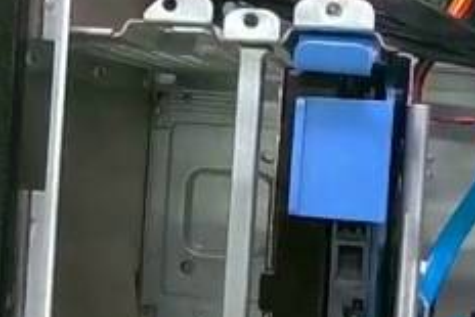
Imagine wiping the image blank with a sideways stroke beginning at the left border. Does the blue block near (340, 136) vanish ahead of the centre point?
a) yes b) no
Answer: b
To spot the blue block near (340, 136) near the beginning of an edge-to-edge sweep of the photo, should the sweep begin at the right or left edge?
a) left b) right
Answer: b
